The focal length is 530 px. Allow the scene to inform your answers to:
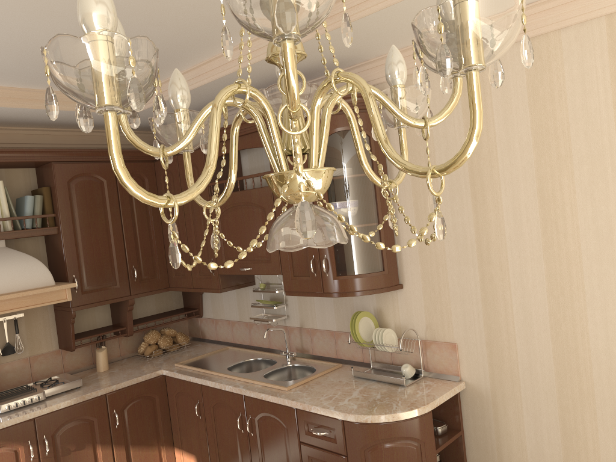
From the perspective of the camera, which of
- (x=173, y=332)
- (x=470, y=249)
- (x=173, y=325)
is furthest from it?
(x=173, y=325)

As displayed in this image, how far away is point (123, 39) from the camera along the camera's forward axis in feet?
1.44

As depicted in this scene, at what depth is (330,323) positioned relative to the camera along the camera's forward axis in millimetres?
3222

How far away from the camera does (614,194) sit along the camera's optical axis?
82.5 inches

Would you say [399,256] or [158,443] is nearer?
[399,256]

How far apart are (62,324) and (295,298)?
1.54 metres

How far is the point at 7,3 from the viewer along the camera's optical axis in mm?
1882

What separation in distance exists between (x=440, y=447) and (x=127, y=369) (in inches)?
83.7

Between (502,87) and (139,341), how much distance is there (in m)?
3.05

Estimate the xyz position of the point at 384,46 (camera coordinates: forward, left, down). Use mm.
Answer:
(2568, -366, -888)

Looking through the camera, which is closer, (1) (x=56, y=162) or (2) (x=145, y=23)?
(2) (x=145, y=23)

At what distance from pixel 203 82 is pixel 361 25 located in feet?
3.39

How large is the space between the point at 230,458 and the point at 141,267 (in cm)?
144

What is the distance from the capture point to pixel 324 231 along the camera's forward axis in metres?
0.61

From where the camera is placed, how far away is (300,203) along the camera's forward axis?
0.48 meters

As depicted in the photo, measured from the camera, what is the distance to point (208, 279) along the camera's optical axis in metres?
3.52

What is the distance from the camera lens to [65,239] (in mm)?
3361

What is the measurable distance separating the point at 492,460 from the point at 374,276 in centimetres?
105

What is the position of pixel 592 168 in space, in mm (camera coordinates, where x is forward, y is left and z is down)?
(2140, -1140, -252)

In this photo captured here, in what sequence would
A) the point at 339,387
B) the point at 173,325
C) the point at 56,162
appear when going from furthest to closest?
the point at 173,325
the point at 56,162
the point at 339,387

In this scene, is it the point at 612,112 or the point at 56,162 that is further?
the point at 56,162

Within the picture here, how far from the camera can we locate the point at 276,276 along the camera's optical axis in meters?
3.52

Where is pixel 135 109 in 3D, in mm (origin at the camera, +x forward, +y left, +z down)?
(442, 143, -101)
